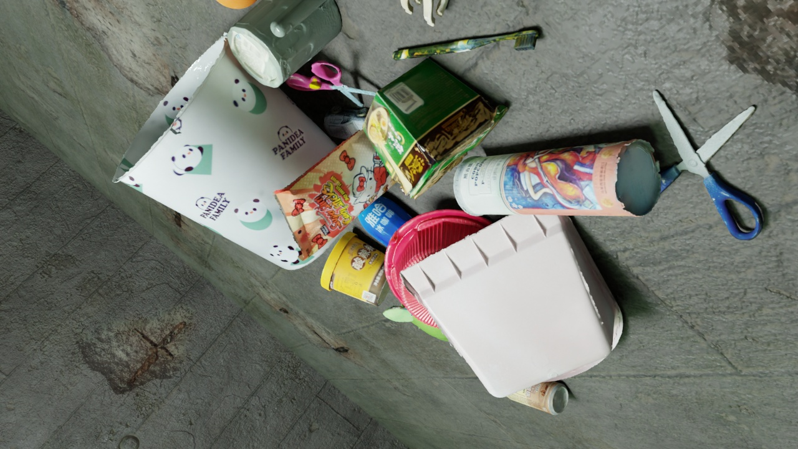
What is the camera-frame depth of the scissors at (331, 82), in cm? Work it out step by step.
Opposite edges: (294, 73), (374, 95)
Physical size across the line of sight ≈ 10.1 cm
Size in pixels = √((374 − 294)² + (95 − 73)²) = 83 px
Focal length ≈ 570 px
Depth = focal length × physical size ÷ size in pixels = 570 × 10.1 ÷ 83 = 69.4 cm
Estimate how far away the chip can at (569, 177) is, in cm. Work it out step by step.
Opposite edges: (454, 177), (660, 177)
Physical size across the line of sight ≈ 21.2 cm
Size in pixels = 660 − 454 = 206 px
Depth = focal length × physical size ÷ size in pixels = 570 × 21.2 ÷ 206 = 58.7 cm
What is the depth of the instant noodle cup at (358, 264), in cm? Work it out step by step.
Opposite edges: (326, 259), (389, 290)
Physical size across the line of sight ≈ 13.1 cm
Size in pixels = √((389 − 326)² + (290 − 259)²) = 70 px
Depth = focal length × physical size ÷ size in pixels = 570 × 13.1 ÷ 70 = 106.7 cm
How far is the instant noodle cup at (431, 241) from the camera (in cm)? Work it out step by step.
Opposite edges: (465, 212), (411, 314)
Physical size across the line of sight ≈ 16.1 cm
Size in pixels = √((465 − 411)² + (314 − 212)²) = 115 px
Depth = focal length × physical size ÷ size in pixels = 570 × 16.1 ÷ 115 = 79.8 cm
